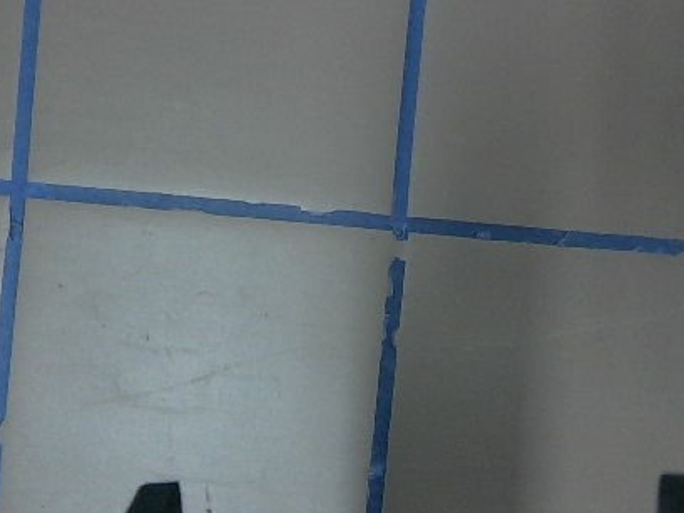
- Along the viewing direction, how far away is the spot at (253, 463)? A rough figure will do.
- 50 cm
- What's the depth to the spot at (544, 152)? A rough figure will do.
- 48 cm
- I'd like the distance from the camera to the spot at (129, 503). A rough figure will do.
- 50 cm
- Checking: how far is the spot at (119, 171) from my camera right now? A rough figure will do.
- 48 cm
- Distance between the spot at (255, 306) and the spot at (216, 266) please
A rough figure will do.
- 3 cm
